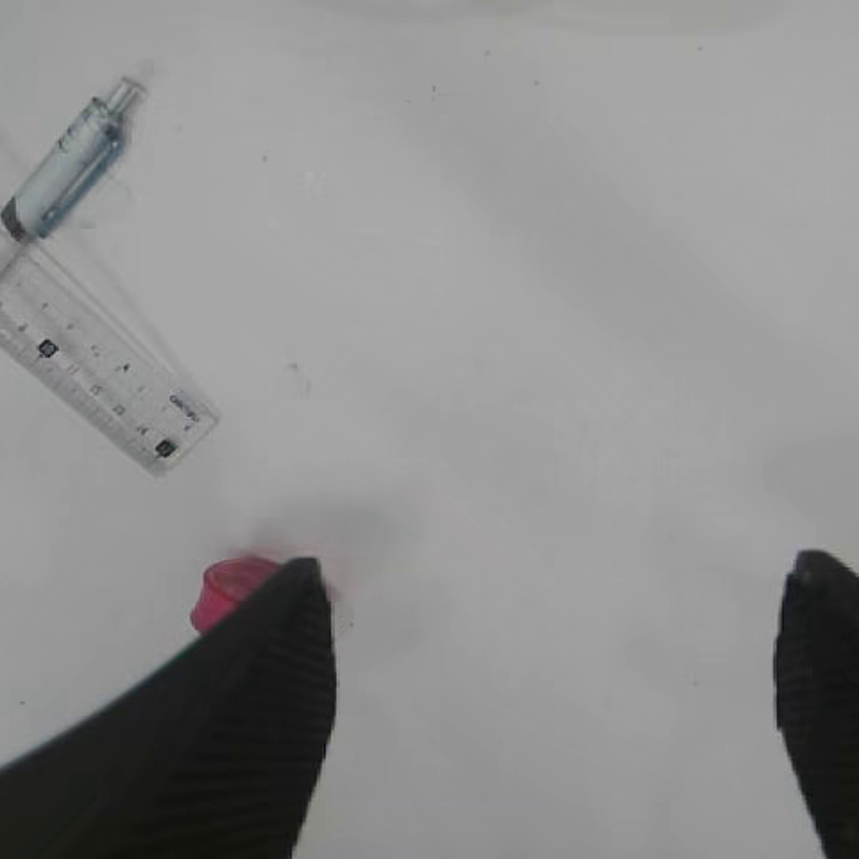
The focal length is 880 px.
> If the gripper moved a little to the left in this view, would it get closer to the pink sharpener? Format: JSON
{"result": "yes"}
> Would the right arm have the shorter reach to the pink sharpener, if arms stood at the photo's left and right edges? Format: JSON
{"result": "no"}
